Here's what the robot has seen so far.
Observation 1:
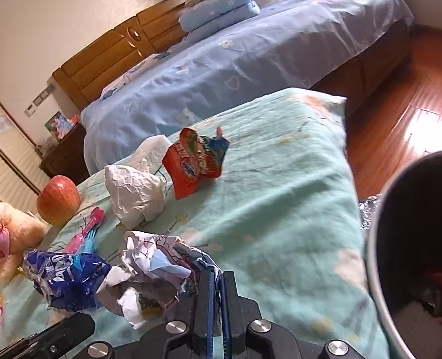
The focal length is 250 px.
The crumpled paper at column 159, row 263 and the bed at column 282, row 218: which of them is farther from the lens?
The bed

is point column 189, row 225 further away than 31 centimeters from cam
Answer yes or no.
No

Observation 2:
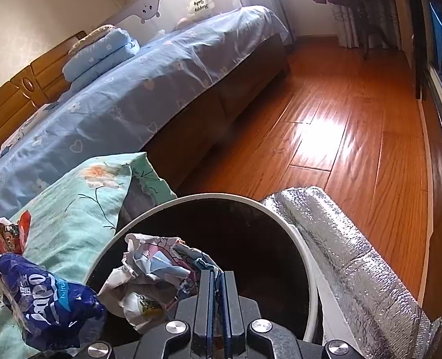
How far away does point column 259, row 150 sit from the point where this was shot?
103.7 centimeters

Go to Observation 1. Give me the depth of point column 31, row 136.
194.3 centimeters

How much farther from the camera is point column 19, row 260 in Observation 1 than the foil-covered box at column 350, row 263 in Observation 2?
5.9 centimeters

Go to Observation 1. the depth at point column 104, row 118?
59.1 centimeters

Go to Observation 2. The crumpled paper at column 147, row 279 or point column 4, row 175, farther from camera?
Point column 4, row 175

